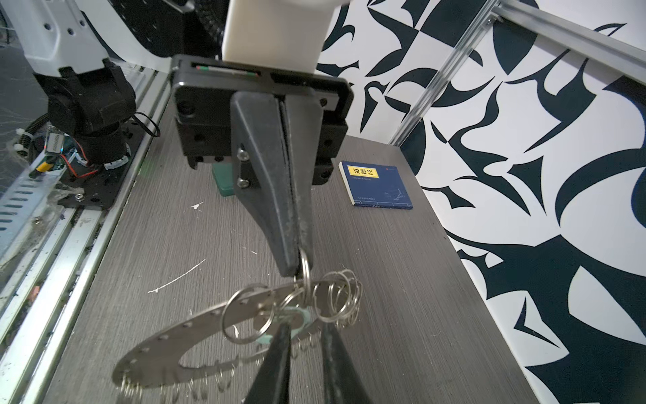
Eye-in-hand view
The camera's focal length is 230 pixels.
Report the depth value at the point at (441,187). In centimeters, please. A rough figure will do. That's 67 centimeters.
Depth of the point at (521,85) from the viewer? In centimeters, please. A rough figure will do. Around 51 centimeters.
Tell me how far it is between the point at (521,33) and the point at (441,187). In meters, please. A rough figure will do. approx 0.36 meters
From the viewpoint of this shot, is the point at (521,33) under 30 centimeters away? No.
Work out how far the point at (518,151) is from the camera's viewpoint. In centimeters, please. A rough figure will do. It's about 50 centimeters away.
